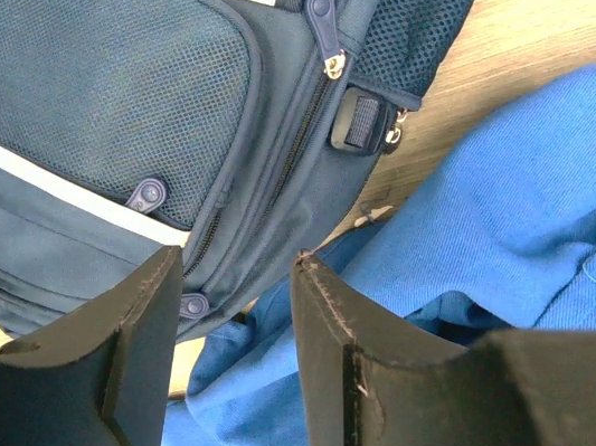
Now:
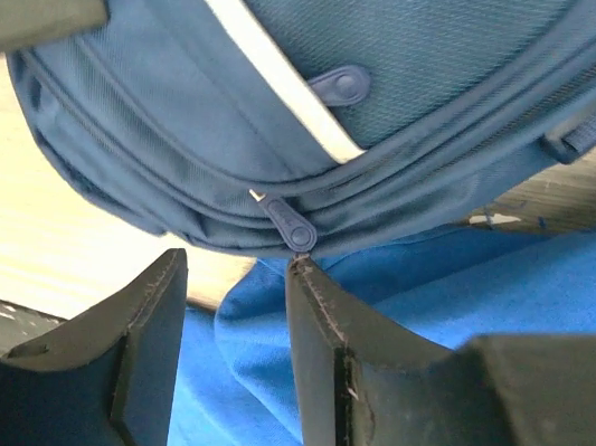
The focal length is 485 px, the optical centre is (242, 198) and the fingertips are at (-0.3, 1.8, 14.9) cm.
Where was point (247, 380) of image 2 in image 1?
[233, 443]
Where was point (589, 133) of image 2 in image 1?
[360, 130]
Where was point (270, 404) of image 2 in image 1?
out of view
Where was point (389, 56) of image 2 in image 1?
[164, 161]
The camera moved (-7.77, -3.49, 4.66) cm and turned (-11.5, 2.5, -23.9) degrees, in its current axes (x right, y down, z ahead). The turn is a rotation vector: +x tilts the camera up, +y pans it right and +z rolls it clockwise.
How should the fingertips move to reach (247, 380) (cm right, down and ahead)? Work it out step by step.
Same point in image 1: (233, 443)
Lens distortion: small
With the camera's turn undone = (233, 443) rotated by (11.5, -2.5, 23.9) degrees = (141, 308)
Parallax in x = 141 - 247 = -106 px
Pixels from centre = 141 - 242 = -101 px
Depth = (focal length · move right - pixels from centre · move ahead) / parallax = (485 · (-7.77) - (-101) · 4.66) / (-106) = (-3768.45 - (-470.66)) / (-106) = -3297.79 / (-106) = 31.1 cm
Right of the camera = (x - centre x) · depth / focal length = (247 - 242) · 31.1 / 485 = 0.3 cm
Down from the camera = (y - centre y) · depth / focal length = (380 - 198) · 31.1 / 485 = 11.7 cm
From the fingertips = (right, down, depth) - fingertips = (0.3, 11.7, 31.1) - (-0.3, 1.8, 14.9) = (0.6, 9.9, 16.2) cm
Between the fingers? no
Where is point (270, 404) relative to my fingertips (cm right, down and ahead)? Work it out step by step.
Same point in image 1: out of view, so can't triangulate
Depth ≈ 29.7 cm
Right of the camera = (x - centre x) · depth / focal length = (270 - 242) · 29.7 / 485 = 1.7 cm
Down from the camera = (y - centre y) · depth / focal length = (404 - 198) · 29.7 / 485 = 12.6 cm
From the fingertips = (right, down, depth) - fingertips = (1.7, 12.6, 29.7) - (-0.3, 1.8, 14.9) = (2.0, 10.8, 14.8) cm
Between the fingers? no
